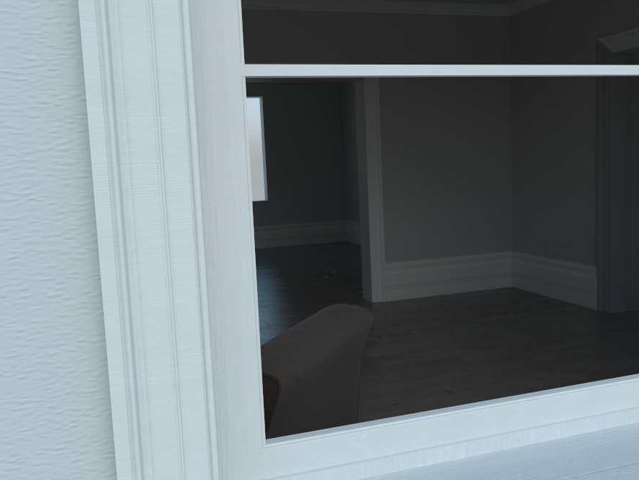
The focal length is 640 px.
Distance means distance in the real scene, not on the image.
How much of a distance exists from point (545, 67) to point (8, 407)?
1.00 metres

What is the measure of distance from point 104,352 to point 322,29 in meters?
5.25

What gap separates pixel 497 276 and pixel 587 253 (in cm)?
110

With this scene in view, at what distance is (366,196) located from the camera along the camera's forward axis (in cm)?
596

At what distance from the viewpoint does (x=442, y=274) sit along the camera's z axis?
6.22 m

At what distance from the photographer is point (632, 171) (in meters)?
5.17

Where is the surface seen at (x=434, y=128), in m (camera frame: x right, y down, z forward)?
(1.09, -1.05, 6.10)

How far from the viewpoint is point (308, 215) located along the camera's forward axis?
10679 millimetres

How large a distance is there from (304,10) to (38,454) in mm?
5290

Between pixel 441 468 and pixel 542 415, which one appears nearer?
pixel 441 468

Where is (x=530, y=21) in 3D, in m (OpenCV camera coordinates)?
(1.95, -2.02, 5.94)

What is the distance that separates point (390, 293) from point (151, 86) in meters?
5.39

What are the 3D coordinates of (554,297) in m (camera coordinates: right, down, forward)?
(2.14, 0.52, 5.88)

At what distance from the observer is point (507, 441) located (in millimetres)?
1185

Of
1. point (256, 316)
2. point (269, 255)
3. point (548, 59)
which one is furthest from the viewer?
point (269, 255)

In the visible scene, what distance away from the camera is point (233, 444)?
103cm

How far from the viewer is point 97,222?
0.76 meters

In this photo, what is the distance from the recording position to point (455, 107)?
6.14 m

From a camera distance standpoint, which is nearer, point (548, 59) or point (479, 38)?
point (548, 59)

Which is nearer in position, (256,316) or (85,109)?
(85,109)

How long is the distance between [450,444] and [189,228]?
639 mm

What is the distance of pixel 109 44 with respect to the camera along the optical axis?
2.49 ft

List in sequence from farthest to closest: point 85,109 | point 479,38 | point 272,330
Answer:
point 479,38, point 272,330, point 85,109
